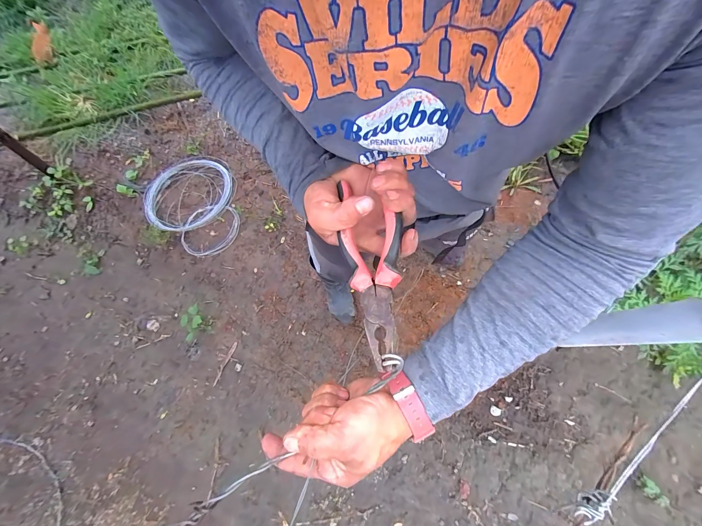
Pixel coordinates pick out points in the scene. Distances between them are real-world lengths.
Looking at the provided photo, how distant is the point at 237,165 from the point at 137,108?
0.867 m

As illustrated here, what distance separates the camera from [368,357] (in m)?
1.249

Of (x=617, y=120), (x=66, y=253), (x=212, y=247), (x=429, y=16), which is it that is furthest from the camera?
(x=66, y=253)

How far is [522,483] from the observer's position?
1024 millimetres

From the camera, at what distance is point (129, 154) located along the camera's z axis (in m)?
1.909

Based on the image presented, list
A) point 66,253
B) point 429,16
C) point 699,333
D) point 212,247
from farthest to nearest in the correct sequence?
1. point 66,253
2. point 212,247
3. point 699,333
4. point 429,16

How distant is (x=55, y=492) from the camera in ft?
3.895

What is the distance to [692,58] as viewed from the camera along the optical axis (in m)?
0.151

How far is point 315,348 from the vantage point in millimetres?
1305

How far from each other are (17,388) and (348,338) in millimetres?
1542

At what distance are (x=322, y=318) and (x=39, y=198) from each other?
197.8 centimetres

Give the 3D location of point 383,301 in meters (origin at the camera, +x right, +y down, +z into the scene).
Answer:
(0.028, 0.033, 0.261)

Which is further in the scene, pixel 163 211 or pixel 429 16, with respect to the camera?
pixel 163 211

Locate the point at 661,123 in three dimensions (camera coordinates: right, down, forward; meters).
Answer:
(0.183, -0.082, 0.176)

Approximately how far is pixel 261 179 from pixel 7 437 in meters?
1.583

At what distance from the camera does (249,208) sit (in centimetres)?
162.2

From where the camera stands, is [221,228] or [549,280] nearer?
[549,280]

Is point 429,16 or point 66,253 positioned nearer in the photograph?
point 429,16

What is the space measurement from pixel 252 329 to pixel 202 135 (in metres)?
1.334

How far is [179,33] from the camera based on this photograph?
0.295 m

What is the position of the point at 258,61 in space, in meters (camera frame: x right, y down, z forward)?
(-0.081, -0.175, 0.262)

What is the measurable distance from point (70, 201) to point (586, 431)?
273.6cm

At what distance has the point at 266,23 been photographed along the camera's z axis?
20.7 cm
